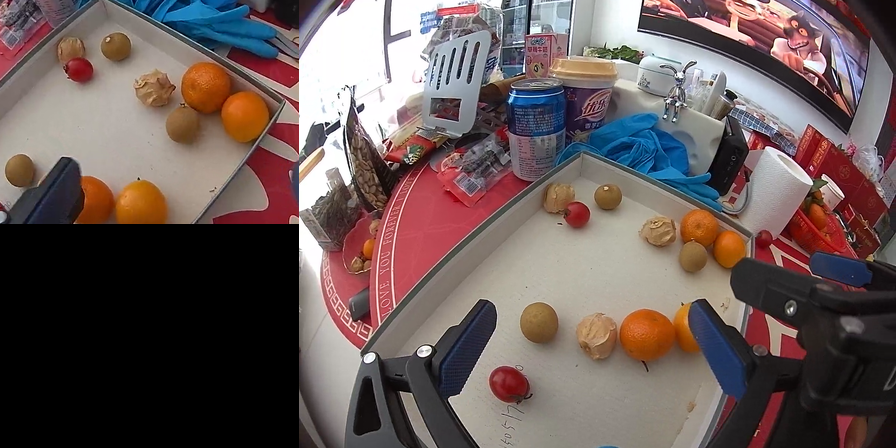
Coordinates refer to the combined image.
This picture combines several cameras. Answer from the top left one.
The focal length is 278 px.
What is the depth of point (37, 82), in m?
0.25
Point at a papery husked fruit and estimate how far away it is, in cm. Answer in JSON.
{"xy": [154, 87], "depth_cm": 20.3}
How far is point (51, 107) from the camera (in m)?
0.23
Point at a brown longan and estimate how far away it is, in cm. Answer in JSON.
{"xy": [182, 123], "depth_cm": 18.8}
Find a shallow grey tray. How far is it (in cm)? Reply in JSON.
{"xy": [266, 130], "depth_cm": 17.3}
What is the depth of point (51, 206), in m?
0.08
